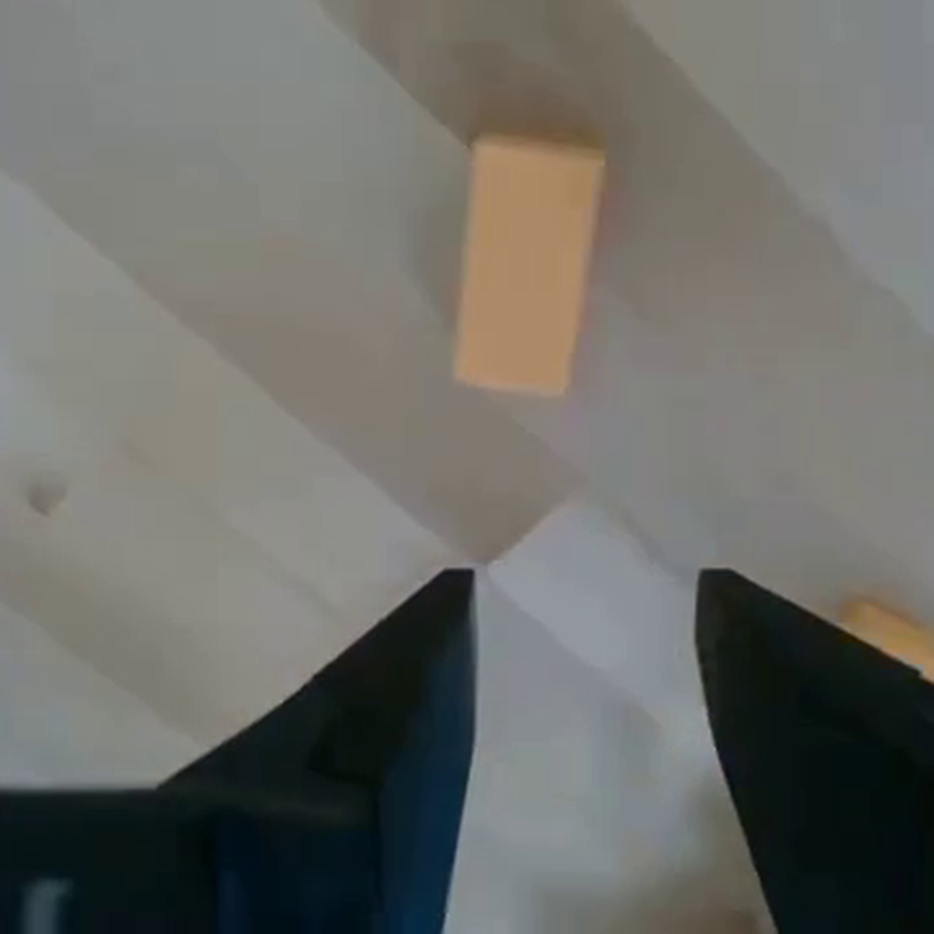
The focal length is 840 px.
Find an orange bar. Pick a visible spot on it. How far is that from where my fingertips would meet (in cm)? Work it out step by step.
Where the fingertips would meet: pixel (586, 607), depth ≈ 10.9 cm
Orange bar: pixel (527, 227), depth ≈ 20.0 cm
Ahead = object depth − fingertip depth = 20.0 − 10.9 = 9.1 cm
Right of the fingertips ≈ -0.5 cm
Down from the fingertips ≈ -7.5 cm
Total distance = √(ahead² + right² + down²) = √(9.1² + (-0.5)² + (-7.5)²) = 11.8 cm
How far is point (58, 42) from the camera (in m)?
0.213
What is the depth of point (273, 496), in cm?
26.8
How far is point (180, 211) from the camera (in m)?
0.229
